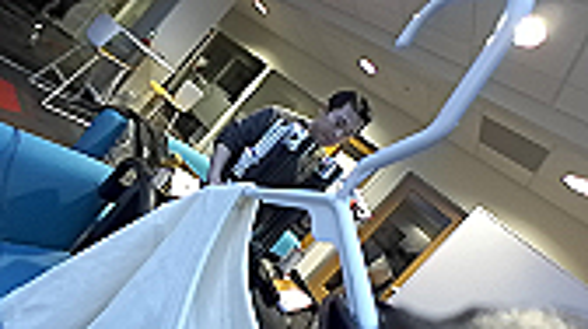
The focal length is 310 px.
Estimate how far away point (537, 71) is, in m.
2.219
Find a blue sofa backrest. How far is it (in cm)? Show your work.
Position in the image: (50, 176)
Edge pixels: (40, 242), (56, 145)
Size in pixels = sqrt((56 - 40)**2 + (242 - 145)**2) = 98 px
True size ~ 30.1 cm
Distance = focal length * true size / size in pixels = 310 * 30.1 / 98 = 95.2 cm
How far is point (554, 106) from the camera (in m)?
2.360
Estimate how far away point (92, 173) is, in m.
1.013
